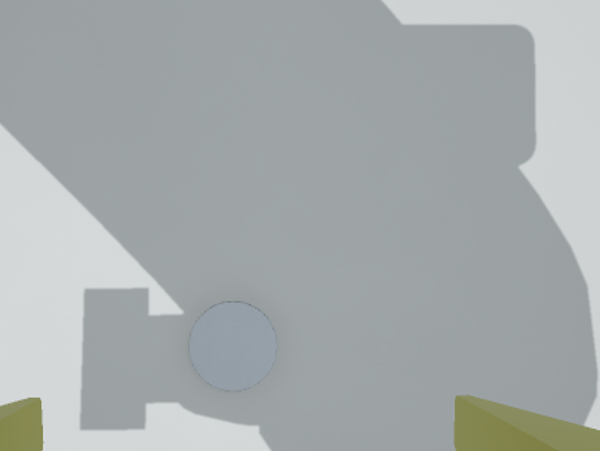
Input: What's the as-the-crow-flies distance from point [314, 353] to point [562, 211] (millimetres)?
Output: About 78 mm
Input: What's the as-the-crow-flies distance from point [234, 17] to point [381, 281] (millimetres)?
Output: About 83 mm
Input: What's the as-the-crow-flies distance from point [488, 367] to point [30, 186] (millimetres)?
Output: About 133 mm
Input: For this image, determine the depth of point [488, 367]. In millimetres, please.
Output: About 194 mm
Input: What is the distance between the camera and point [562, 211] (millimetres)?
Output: About 196 mm
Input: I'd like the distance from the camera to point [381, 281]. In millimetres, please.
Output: About 192 mm
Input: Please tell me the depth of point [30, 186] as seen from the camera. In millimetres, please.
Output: About 184 mm
